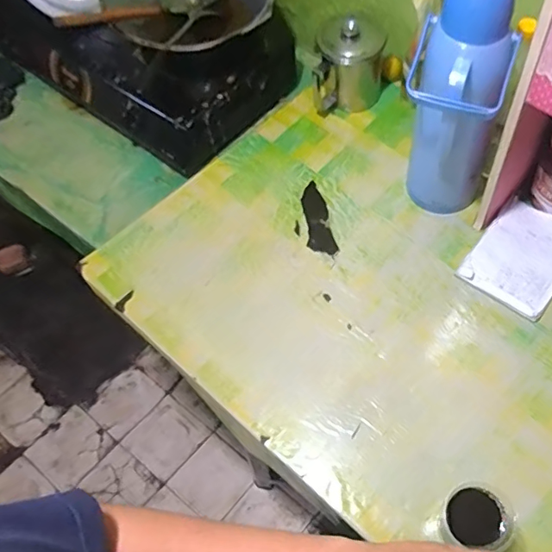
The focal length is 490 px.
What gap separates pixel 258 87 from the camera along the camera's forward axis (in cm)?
117.0

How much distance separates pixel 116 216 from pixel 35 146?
28.7 cm

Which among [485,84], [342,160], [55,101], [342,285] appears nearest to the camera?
[485,84]

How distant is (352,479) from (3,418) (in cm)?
144.2

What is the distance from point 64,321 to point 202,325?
112.9 cm

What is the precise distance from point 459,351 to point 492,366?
5.9 centimetres

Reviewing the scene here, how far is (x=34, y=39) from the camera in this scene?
143.1 centimetres

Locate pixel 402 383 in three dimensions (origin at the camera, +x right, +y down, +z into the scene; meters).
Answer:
(0.207, 0.175, 0.754)

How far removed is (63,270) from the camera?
191.1 cm

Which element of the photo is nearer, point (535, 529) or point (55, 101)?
point (535, 529)

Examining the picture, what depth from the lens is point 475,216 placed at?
887 millimetres

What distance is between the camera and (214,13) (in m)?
1.18

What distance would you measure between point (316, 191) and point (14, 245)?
1.47 meters

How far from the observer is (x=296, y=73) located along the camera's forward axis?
129.0 cm

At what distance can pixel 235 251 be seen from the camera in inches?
37.40

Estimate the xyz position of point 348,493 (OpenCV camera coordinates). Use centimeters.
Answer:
(10.7, 32.0, 67.0)

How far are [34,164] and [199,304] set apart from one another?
638 millimetres

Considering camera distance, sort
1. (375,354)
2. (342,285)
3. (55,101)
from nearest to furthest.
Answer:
(375,354) → (342,285) → (55,101)

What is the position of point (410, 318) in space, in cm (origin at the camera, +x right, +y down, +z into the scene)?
(23.5, 7.5, 81.8)

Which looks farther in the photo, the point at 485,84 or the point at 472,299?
the point at 472,299

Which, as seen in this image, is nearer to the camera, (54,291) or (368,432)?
(368,432)

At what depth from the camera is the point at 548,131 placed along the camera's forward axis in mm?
813

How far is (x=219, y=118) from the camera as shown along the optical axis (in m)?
1.12
